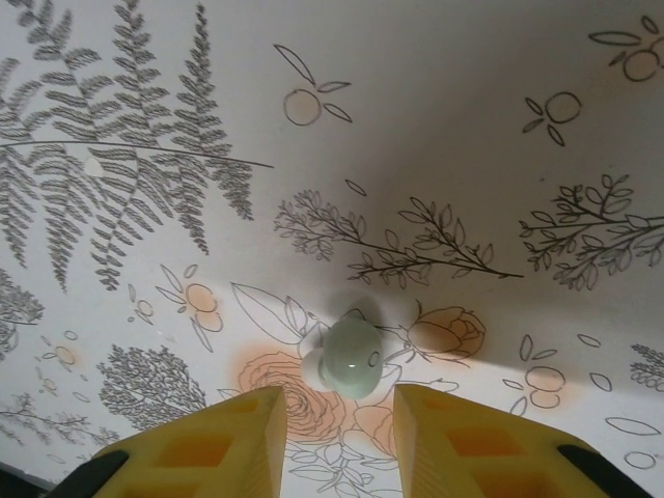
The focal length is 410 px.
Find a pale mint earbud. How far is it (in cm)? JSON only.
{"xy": [347, 367], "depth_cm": 10.1}
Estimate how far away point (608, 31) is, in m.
0.07
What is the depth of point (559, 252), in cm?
8.6
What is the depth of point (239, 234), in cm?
11.0
